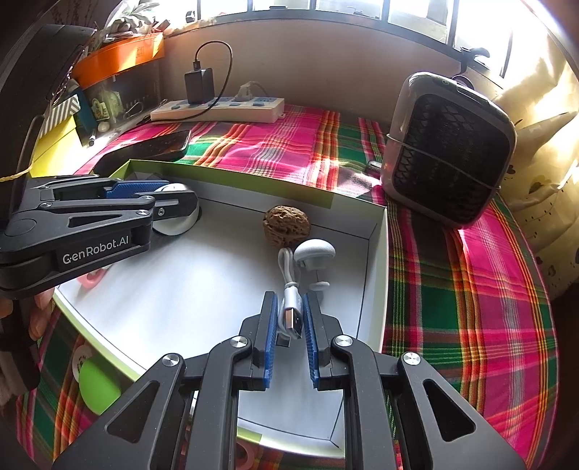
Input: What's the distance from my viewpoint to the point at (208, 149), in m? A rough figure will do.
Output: Somewhere near 0.24 m.
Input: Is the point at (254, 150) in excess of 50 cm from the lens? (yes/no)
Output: no
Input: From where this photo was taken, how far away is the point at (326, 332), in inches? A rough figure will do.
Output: Around 3 in.
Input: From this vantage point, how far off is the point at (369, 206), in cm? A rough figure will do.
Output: It's about 14 cm away.
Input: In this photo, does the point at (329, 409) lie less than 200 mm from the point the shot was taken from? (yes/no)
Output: yes
